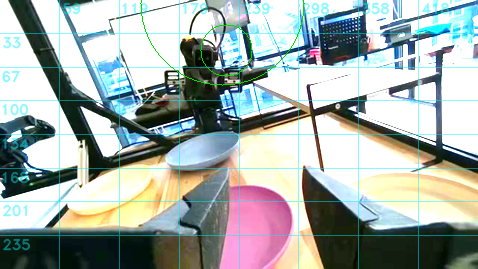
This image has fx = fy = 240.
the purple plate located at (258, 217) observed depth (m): 0.366
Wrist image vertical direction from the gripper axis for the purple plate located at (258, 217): down
